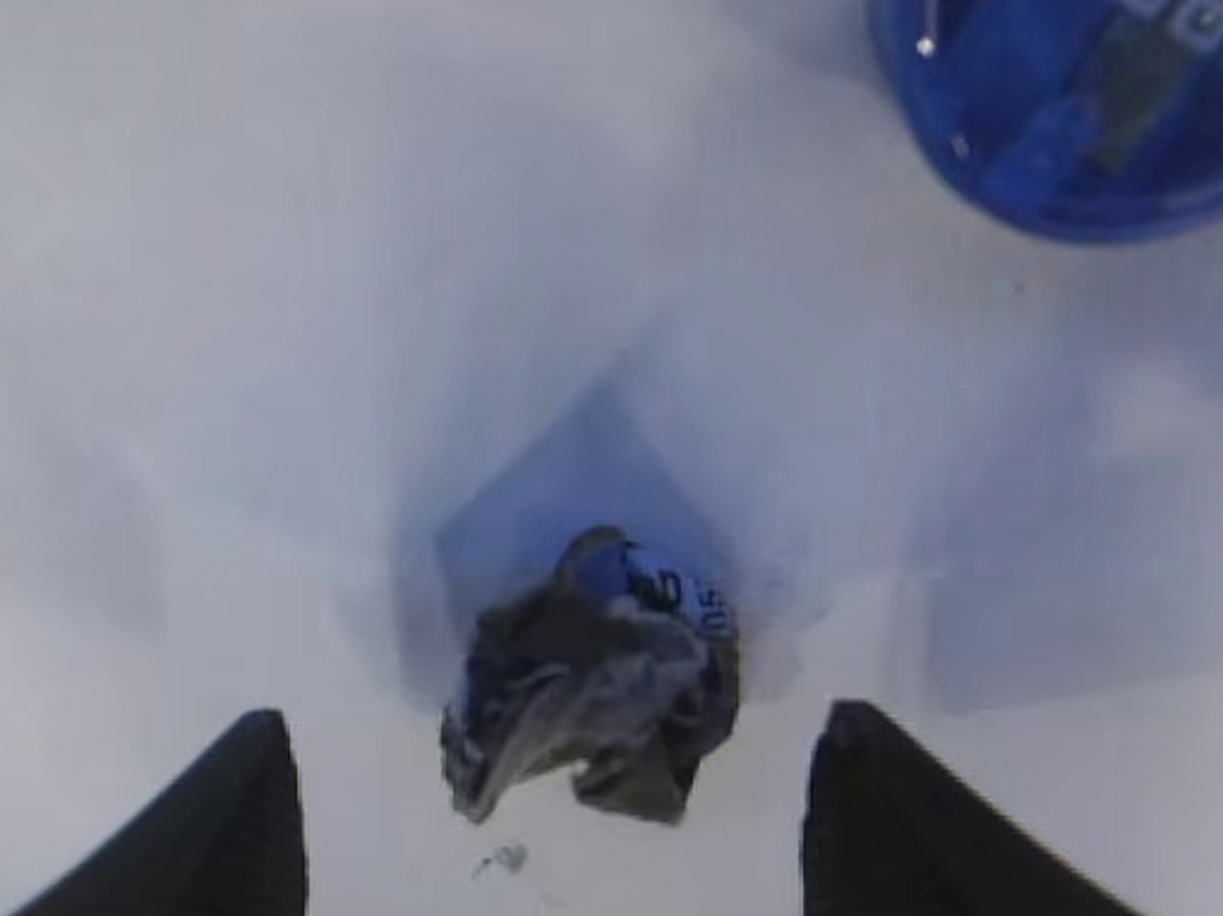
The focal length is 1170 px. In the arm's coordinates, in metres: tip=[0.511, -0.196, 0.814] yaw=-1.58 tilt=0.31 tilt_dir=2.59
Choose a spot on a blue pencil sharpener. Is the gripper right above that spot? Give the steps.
Blue pencil sharpener: at (1092, 87)
Going straight down, the gripper lands at: (544, 738)
Offset right in the picture ~ 0.036 m
Offset up in the picture ~ 0.067 m
Picture right, in the arm's axes = (cos(yaw), sin(yaw)) = (cos(-1.58), sin(-1.58)) = (-0.009, -1.000)
Picture up, in the arm's axes = (-sin(yaw), cos(yaw)) = (1.000, -0.009)
Move = offset right * picture right + offset up * picture up = 0.036 * (-0.009, -1.000) + 0.067 * (1.000, -0.009) = (0.067, -0.037) m
Target = tip + move = (0.511, -0.196) + (0.067, -0.037) = (0.578, -0.233) m
Length of the move = sqrt(0.067**2 + (-0.037)**2) = 0.077 m
Lined up (within 0.02 m)? 0.077 >= 0.02, so no
